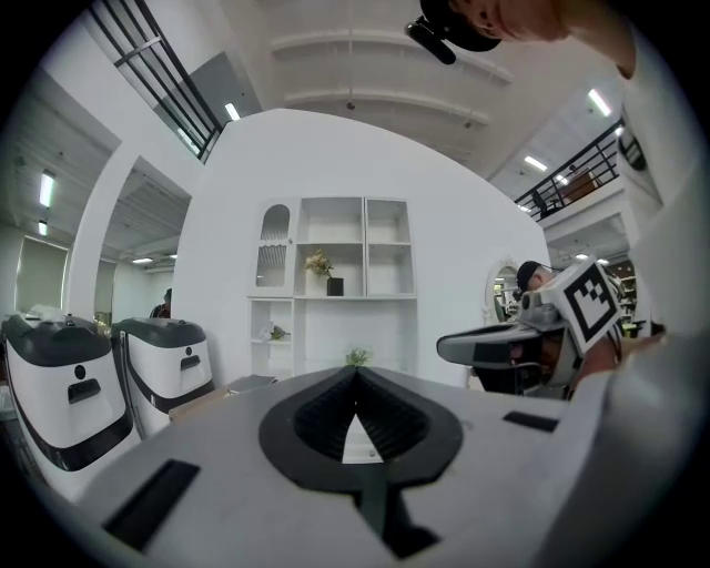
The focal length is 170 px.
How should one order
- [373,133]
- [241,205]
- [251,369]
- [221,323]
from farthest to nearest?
[373,133]
[241,205]
[221,323]
[251,369]

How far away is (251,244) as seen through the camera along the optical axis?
0.931 meters

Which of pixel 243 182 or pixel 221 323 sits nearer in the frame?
pixel 221 323

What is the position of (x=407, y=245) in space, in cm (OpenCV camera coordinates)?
(32.9, -23.0, 97.1)

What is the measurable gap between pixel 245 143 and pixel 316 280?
6.043ft

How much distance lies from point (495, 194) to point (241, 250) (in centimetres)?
249.3

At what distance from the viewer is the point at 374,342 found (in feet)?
3.650

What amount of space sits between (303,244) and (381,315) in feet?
2.271

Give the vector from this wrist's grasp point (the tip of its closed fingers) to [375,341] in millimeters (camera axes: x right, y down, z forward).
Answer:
(145, 344, 1004)

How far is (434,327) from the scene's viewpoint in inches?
44.12

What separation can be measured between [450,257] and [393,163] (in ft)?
3.256

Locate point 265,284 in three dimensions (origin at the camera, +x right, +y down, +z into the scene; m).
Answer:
(-0.503, 0.005, 0.898)

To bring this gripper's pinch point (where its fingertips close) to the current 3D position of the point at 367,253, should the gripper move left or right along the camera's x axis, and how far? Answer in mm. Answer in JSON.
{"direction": "right", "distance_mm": 75}

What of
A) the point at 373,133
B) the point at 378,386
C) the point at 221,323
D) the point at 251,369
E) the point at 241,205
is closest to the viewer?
the point at 378,386

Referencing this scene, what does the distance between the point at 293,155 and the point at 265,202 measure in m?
0.756

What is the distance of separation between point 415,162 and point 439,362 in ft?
5.737

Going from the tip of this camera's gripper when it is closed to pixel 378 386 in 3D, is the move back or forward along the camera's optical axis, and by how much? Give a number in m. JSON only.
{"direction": "back", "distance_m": 0.029}

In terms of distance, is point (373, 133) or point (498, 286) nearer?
point (498, 286)

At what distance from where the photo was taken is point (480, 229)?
49.37 inches

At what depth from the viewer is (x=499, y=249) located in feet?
4.051

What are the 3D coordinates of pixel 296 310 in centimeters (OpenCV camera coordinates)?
(-33.1, 15.5, 94.5)

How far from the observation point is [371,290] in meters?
1.152

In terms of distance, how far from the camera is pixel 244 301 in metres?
1.119

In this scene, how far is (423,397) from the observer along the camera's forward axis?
6.3cm

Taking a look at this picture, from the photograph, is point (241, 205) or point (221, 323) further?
point (241, 205)

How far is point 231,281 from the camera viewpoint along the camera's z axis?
1.138 m

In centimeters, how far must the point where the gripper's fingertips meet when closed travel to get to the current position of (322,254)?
90.5
